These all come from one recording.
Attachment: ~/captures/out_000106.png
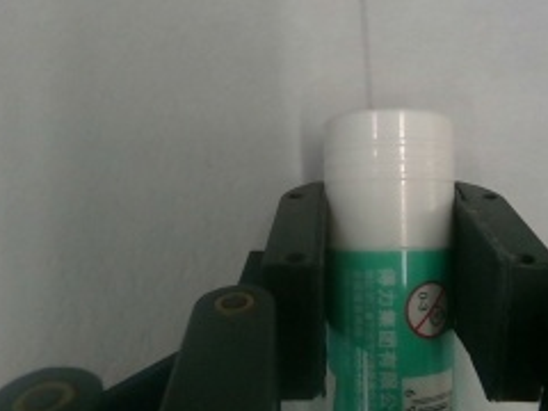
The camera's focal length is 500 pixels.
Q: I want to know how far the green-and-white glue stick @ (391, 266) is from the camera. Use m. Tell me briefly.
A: Looks like 0.084 m.
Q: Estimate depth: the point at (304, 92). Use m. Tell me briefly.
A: Roughly 0.114 m.
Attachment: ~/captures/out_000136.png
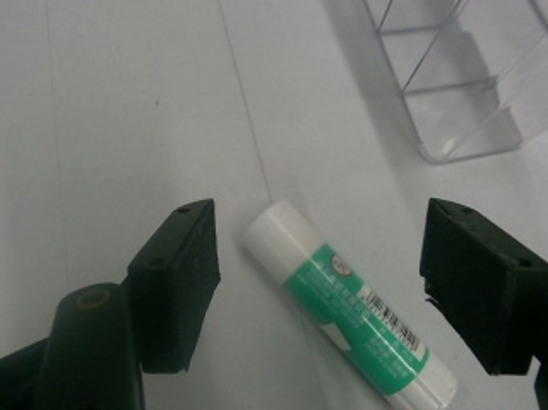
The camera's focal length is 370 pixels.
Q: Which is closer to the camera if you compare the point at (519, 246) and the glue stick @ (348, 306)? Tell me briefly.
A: I'd say the point at (519, 246).
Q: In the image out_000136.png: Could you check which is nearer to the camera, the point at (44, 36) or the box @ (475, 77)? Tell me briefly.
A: The box @ (475, 77).
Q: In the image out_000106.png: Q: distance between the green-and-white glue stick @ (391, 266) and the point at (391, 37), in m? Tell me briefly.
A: Looks like 0.059 m.
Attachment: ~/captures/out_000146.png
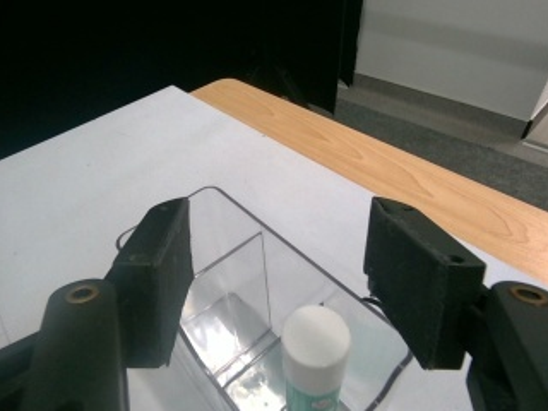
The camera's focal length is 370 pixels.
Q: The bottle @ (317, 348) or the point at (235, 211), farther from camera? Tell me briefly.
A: the point at (235, 211)
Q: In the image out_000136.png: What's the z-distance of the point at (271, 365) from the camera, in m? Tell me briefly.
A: Roughly 0.153 m.
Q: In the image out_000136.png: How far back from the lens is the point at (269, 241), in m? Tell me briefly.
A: Close to 0.144 m.
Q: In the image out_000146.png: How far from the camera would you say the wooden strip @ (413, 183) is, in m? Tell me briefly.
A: Depth: 0.376 m.
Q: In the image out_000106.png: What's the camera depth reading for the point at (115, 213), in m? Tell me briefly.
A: The point at (115, 213) sits about 0.115 m away.
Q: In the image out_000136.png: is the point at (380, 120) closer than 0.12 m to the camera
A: nope
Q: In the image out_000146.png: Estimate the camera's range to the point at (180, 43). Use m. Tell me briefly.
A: About 0.965 m from the camera.
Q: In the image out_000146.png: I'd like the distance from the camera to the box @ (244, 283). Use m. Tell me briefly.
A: The depth is 0.201 m.
